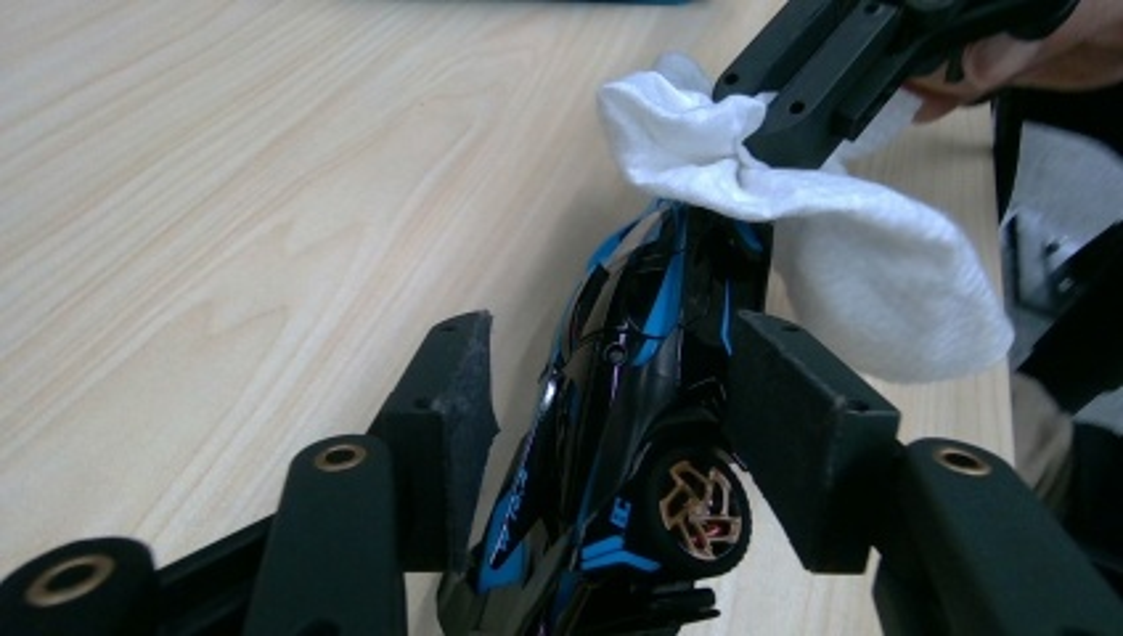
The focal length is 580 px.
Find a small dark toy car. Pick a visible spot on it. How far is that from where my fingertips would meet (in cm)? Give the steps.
Where the fingertips would meet: at (610, 356), depth ≈ 11.4 cm
Small dark toy car: at (618, 523), depth ≈ 9.7 cm
Ahead = object depth - fingertip depth = 9.7 - 11.4 = -1.7 cm
Right of the fingertips ≈ 0.0 cm
Down from the fingertips ≈ 2.7 cm
Distance = √(ahead² + right² + down²) = √((-1.7)² + 0.0² + 2.7²) = 3.2 cm
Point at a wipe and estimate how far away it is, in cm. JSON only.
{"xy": [893, 298], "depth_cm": 13.0}
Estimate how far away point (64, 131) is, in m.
0.213
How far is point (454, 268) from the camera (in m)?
0.201
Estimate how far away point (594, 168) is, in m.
0.240
